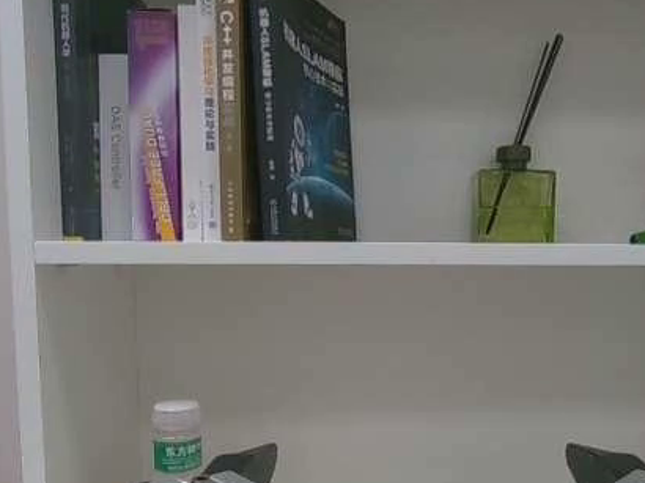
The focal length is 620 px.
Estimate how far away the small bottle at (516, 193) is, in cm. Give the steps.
Real size ≈ 9.3 cm
Edge pixels: (475, 193), (556, 193)
Size in the image = 556 − 475 = 81 px
Distance = focal length × real size ÷ size in the image = 620 × 9.3 ÷ 81 = 71.2 cm
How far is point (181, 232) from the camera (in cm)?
56.2
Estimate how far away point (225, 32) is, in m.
0.52
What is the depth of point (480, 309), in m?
0.77
